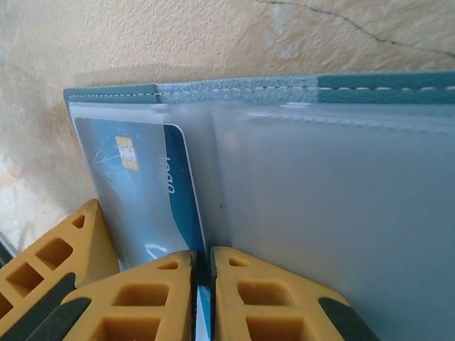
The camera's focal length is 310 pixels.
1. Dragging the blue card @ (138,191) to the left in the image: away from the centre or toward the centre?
Away from the centre
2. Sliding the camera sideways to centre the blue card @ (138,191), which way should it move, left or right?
Left
